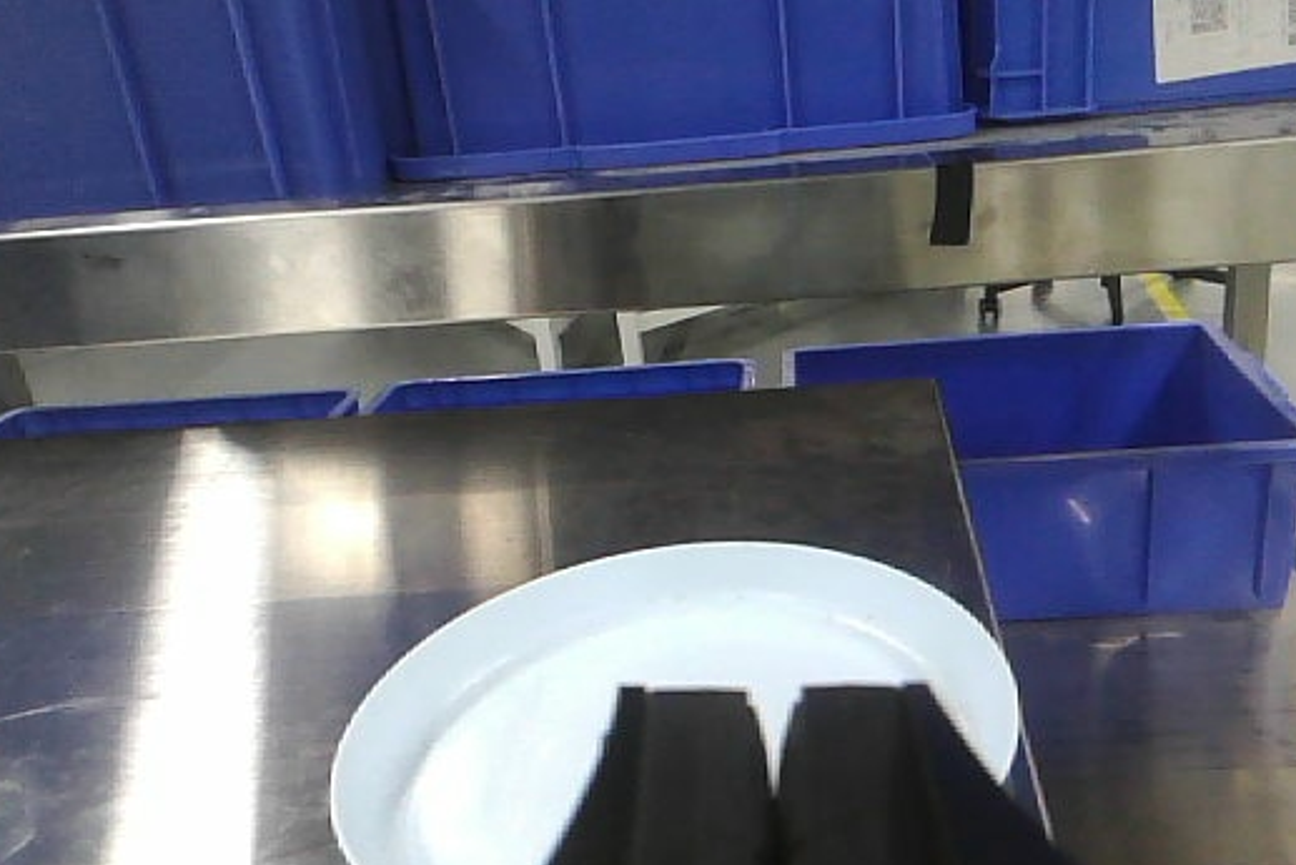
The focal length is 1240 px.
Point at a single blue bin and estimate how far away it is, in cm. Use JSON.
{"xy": [1094, 467], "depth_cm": 108.0}
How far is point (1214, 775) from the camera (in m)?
0.940
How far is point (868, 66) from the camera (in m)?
0.739
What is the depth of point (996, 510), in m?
1.105
